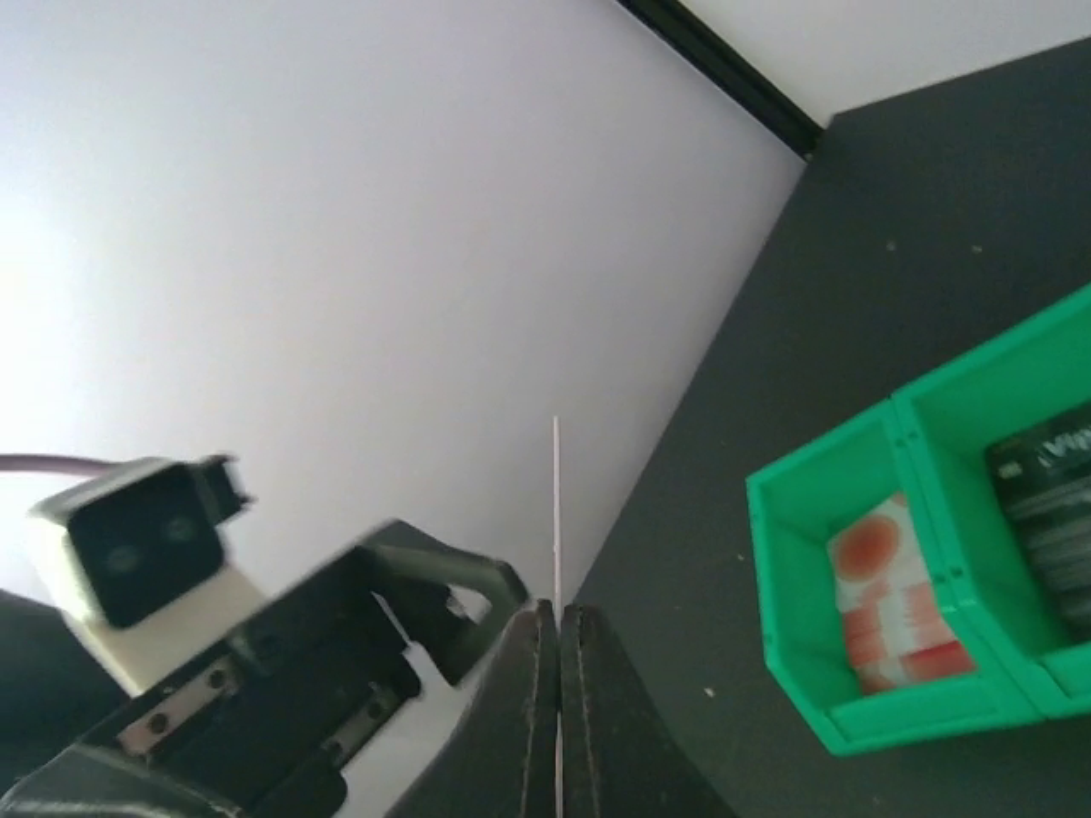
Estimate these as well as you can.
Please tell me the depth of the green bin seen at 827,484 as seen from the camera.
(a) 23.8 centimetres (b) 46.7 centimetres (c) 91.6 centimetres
(b) 46.7 centimetres
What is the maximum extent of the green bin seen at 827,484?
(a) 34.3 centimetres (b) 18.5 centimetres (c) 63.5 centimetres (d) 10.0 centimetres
(b) 18.5 centimetres
